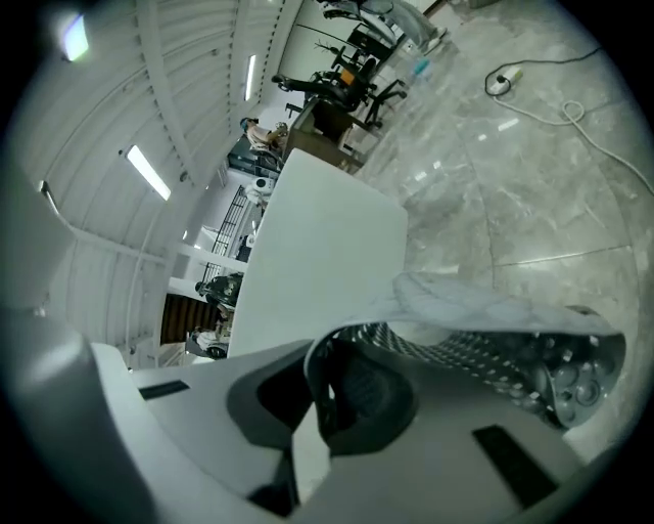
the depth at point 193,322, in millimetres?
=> 3084 millimetres
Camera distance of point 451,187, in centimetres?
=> 48.5 centimetres
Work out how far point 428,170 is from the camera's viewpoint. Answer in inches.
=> 24.0 inches
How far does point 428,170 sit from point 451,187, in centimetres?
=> 19.5 centimetres
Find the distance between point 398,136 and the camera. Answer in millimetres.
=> 924 millimetres
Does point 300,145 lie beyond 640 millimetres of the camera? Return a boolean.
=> True
